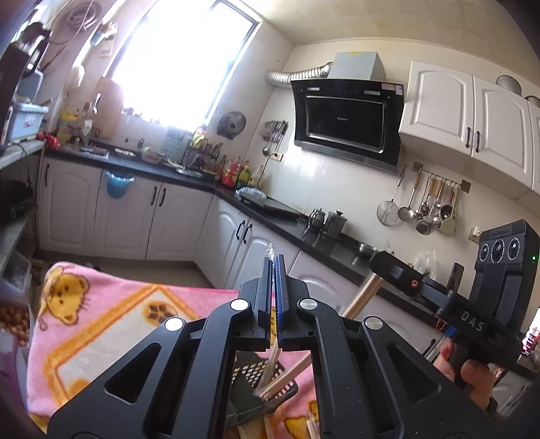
* **spatial distance the wooden handle near (363, 297) to the dark perforated utensil basket near (251, 388):** 0.8 ft
* **foreground pick, the wooden handle near (363, 297) vs the surface at (254, 176):** The wooden handle near (363, 297)
* **the dark perforated utensil basket near (251, 388) depth (from camera):** 0.7 ft
* **est. distance the range hood near (348, 115) to the surface at (254, 176):** 3.2 ft
* **foreground pick, the range hood near (348, 115) vs the surface at (191, 275):** The range hood near (348, 115)
* **the surface at (248, 274) depth from viewpoint:** 3.9 ft
* **the surface at (409, 237) vs the surface at (194, 95) nearer:** The surface at (409, 237)
* **viewer distance to the surface at (387, 232):** 3.9 ft
